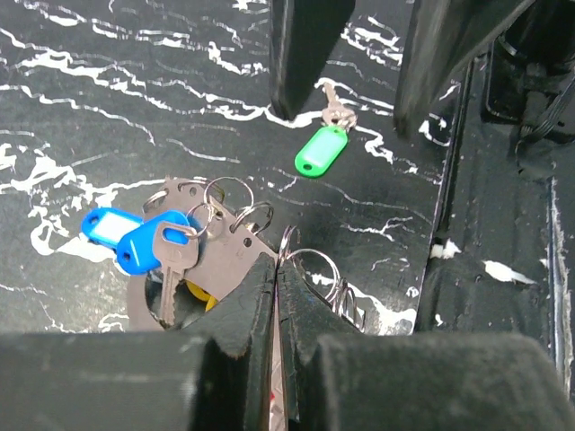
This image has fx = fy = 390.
**Question:** Suppose an object were set at the exact midpoint of the blue tag near column 108, row 224 and the green tag near column 316, row 156. Would it show up right of the blue tag near column 108, row 224 in the image?
**Answer:** Yes.

**Question:** Suppose a depth sensor read the green tag near column 316, row 156 as exactly as far away as the silver key near column 176, row 256, and the reading for the silver key near column 176, row 256 was accurate. Was the reading for the green tag near column 316, row 156 too high or too low?
**Answer:** Too low.

**Question:** Does the left side of the frame lie nearer to the blue tag near column 108, row 224 than the right side does?
**Answer:** Yes.

**Question:** Taking the top-left corner as the origin, which would have the minimum y pixel coordinate, the green tag near column 316, row 156 or the blue tag near column 108, row 224?
**Answer:** The green tag.

**Question:** If a robot misplaced the silver key near column 176, row 256 onto the green tag near column 316, row 156's location, which direction in the image fixes it, left or right?
**Answer:** Left.

**Question:** If the picture were flipped upside down, would the green tag near column 316, row 156 be below the silver key near column 176, row 256?
**Answer:** Yes.

